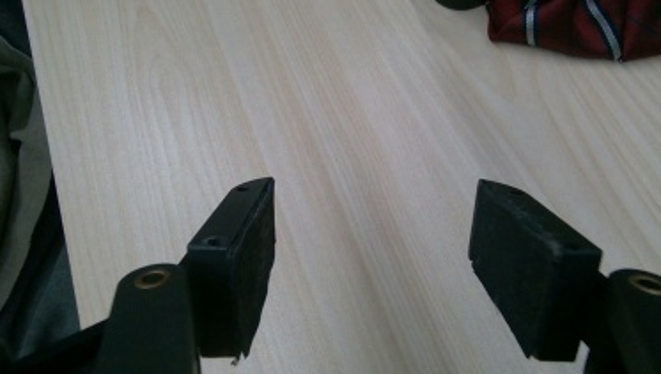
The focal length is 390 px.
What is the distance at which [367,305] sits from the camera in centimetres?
17.4

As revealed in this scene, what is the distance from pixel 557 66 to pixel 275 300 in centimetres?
18.8

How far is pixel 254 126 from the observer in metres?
0.203

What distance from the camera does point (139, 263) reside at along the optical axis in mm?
186

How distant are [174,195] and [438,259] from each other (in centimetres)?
13.3

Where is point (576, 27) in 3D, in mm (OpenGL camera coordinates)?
(125, 81, -190)

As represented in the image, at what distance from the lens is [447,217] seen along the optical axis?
0.183m

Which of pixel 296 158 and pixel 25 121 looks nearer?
pixel 296 158

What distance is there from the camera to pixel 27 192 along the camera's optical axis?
264 mm

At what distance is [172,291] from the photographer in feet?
0.212

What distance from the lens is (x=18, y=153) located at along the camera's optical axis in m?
0.273

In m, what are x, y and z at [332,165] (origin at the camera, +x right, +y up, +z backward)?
(0.001, 0.011, -0.194)

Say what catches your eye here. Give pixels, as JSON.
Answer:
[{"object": "striped tie", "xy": [599, 9]}]

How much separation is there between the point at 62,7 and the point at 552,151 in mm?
293

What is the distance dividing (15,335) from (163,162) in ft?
0.552

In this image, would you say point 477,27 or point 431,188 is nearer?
point 431,188

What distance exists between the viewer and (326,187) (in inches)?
7.52

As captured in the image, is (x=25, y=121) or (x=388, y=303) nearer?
(x=388, y=303)
